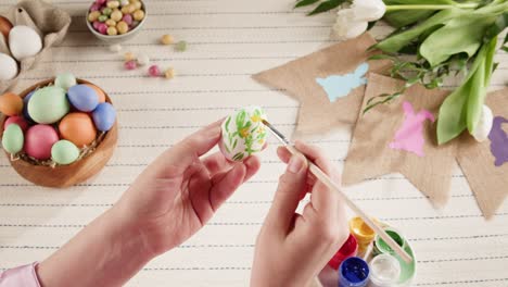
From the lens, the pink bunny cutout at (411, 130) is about 103.0 centimetres away.
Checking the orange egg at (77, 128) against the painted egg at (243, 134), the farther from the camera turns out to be the orange egg.
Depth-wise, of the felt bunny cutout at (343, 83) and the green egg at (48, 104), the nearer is the green egg.
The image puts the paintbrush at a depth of 68.7 centimetres.
